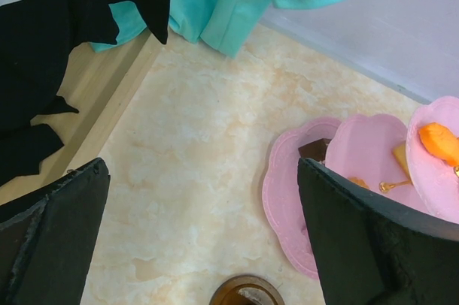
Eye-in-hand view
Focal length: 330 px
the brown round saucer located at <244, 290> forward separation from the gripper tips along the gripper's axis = 3 cm.
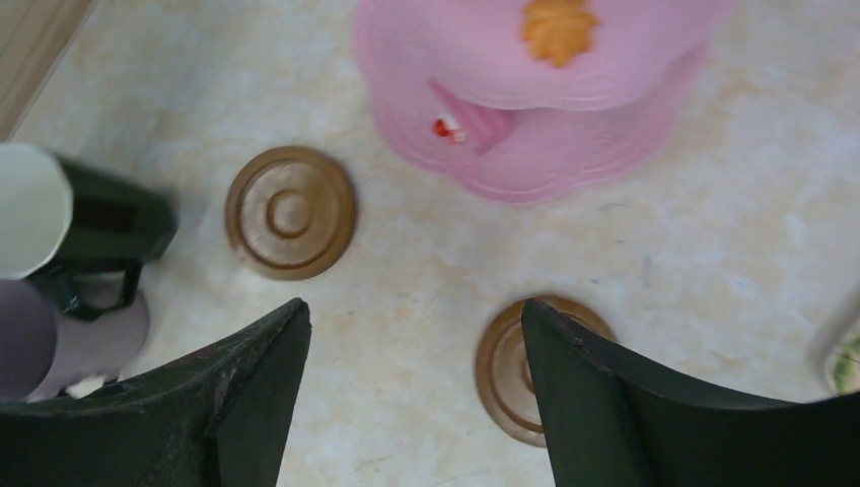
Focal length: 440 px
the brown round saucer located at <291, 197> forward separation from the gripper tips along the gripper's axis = 18 cm.
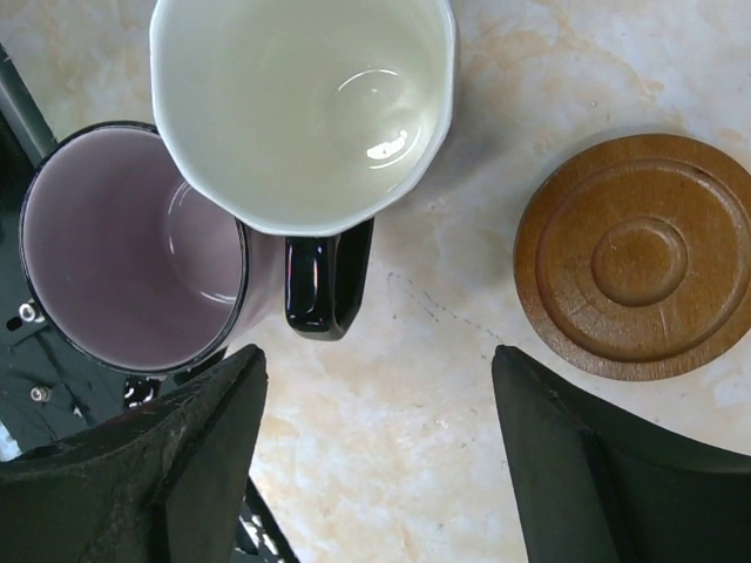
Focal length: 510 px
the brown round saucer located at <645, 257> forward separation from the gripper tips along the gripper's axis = 7 cm.
